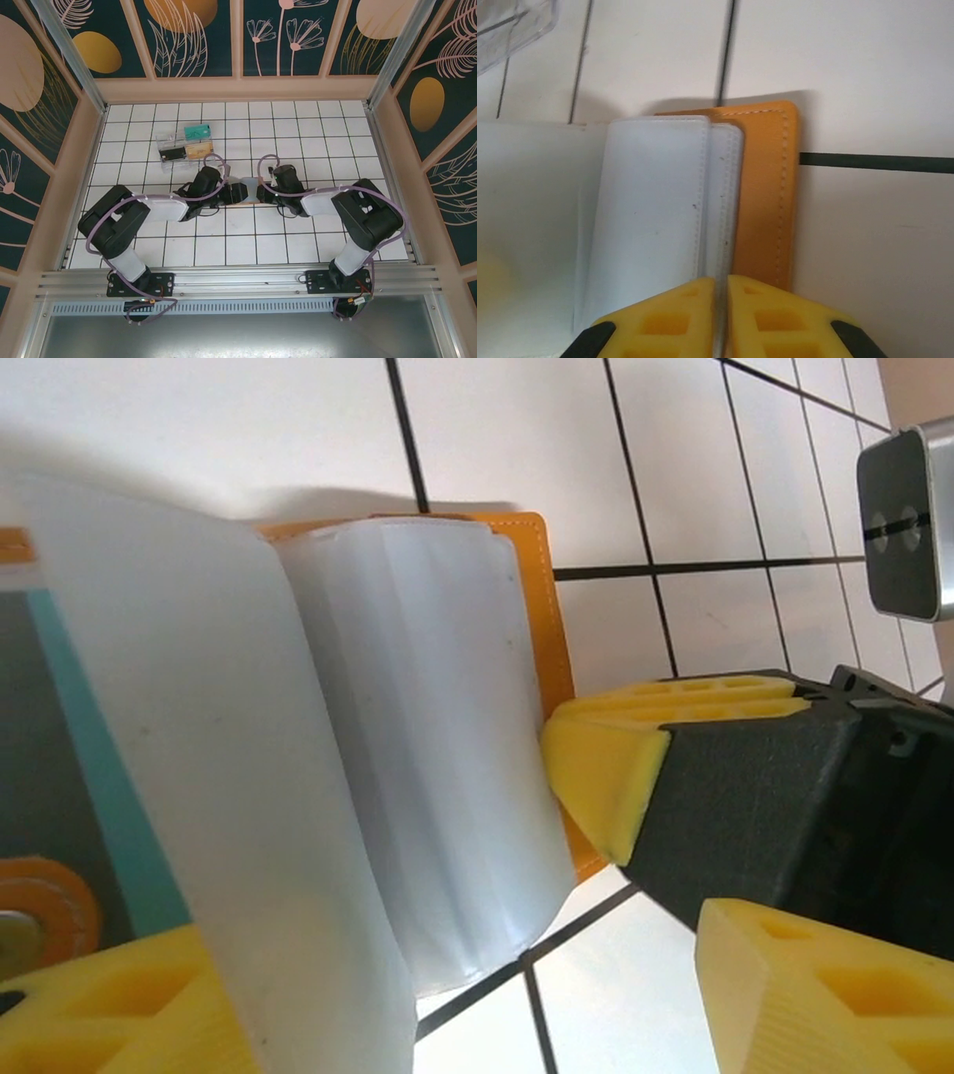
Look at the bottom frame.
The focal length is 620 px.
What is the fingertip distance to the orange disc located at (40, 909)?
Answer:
roughly 7.0 centimeters
